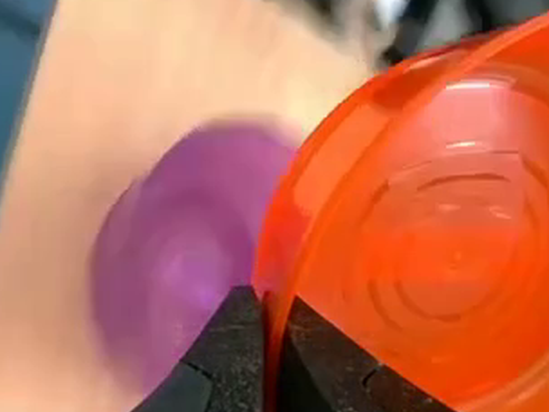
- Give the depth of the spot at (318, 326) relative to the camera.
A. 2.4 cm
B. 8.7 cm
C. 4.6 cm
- B
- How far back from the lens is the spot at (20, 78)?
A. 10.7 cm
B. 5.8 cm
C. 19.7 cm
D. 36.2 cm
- D
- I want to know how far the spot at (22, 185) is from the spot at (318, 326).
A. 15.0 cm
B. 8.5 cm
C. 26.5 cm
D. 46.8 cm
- A
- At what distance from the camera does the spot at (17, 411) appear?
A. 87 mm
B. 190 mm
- B
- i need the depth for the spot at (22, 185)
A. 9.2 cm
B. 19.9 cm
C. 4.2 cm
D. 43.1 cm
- B
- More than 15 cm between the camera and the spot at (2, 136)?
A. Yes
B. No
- A
